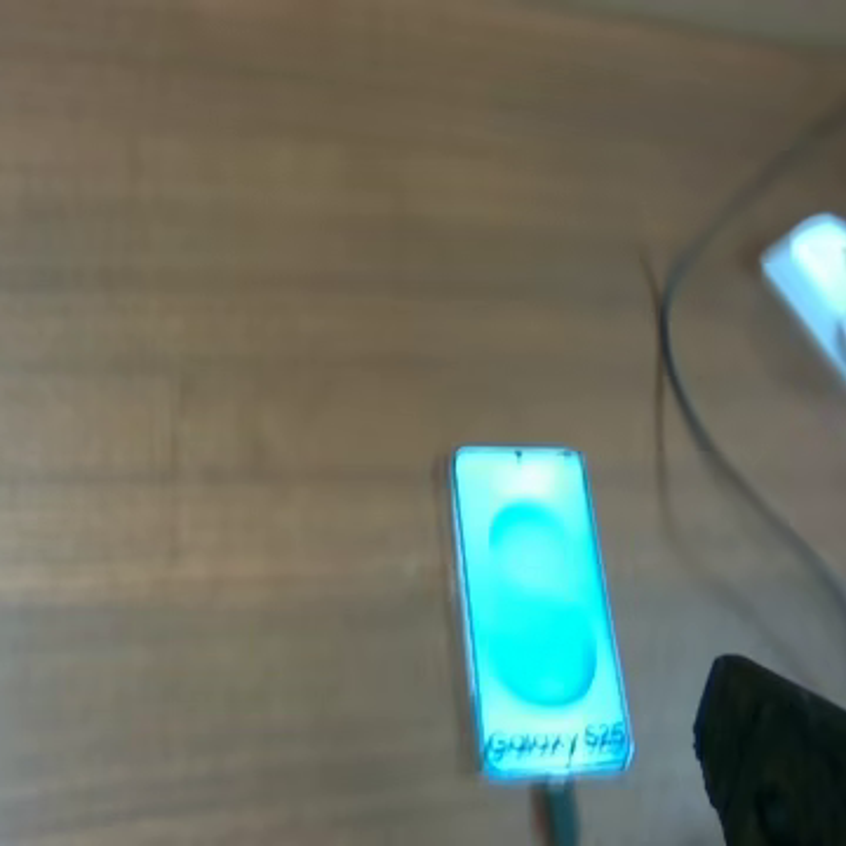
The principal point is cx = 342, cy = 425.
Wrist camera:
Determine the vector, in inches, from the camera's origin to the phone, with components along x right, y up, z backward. (3.5, -3.1, -13.8)
